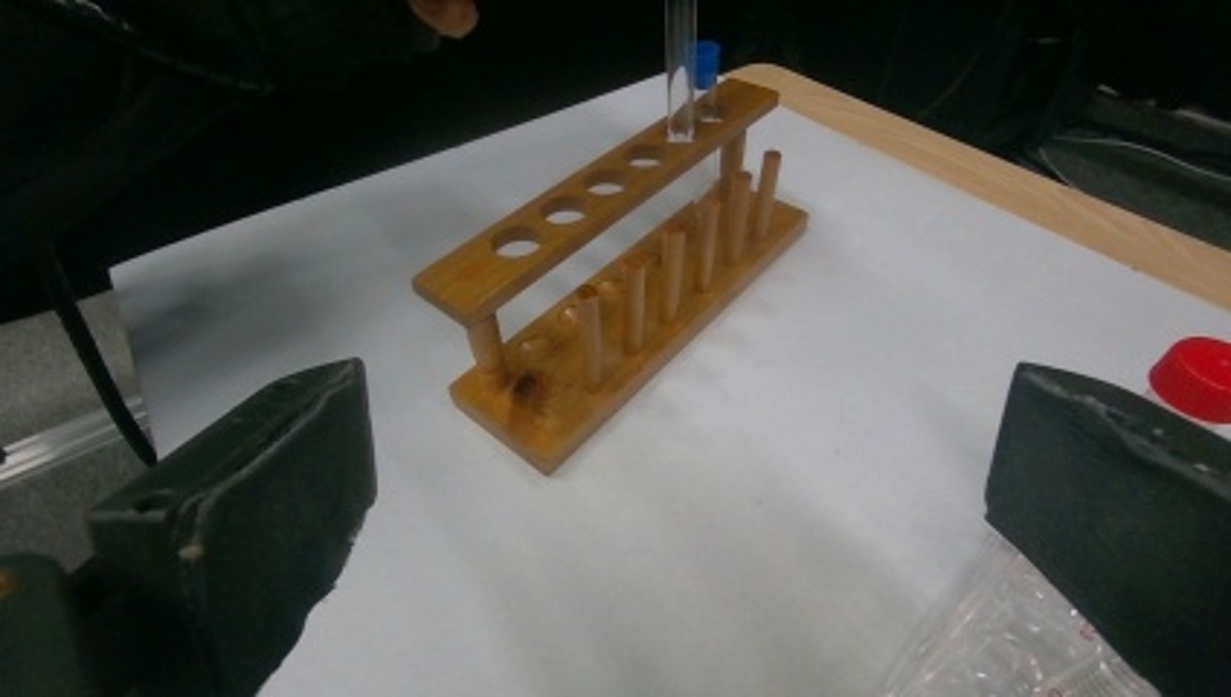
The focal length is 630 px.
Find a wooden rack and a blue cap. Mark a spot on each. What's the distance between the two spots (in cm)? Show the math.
Wooden rack: pixel (553, 378), depth ≈ 30.9 cm
Blue cap: pixel (704, 56), depth ≈ 31.7 cm
Offset across the image ≈ 17.8 cm
Depth offset = 31.7 − 30.9 = 0.8 cm
Distance = √(offset across the image² + depth offset²) = √(17.8² + 0.8²) = 17.8 cm
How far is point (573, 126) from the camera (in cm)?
52.7
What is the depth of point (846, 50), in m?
1.447
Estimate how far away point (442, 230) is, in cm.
42.7
